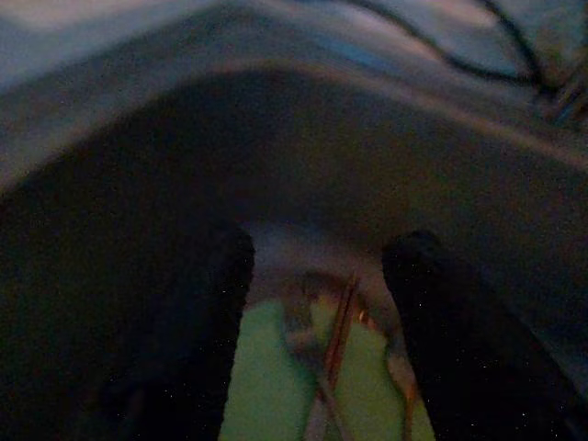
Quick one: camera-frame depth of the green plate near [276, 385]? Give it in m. around 0.251 metres
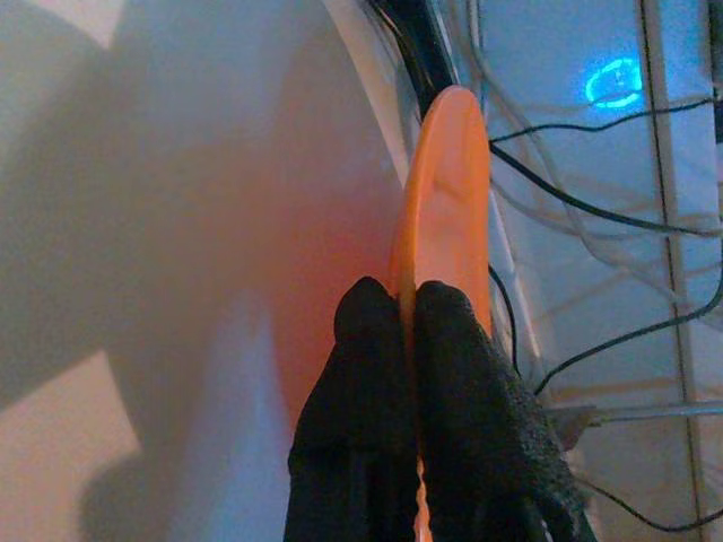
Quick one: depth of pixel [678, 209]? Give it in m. around 0.464 metres
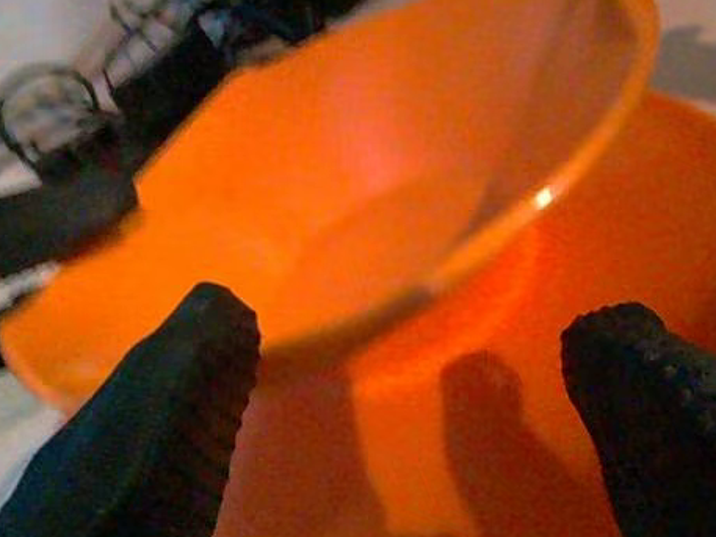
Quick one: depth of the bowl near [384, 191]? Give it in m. around 0.246 metres
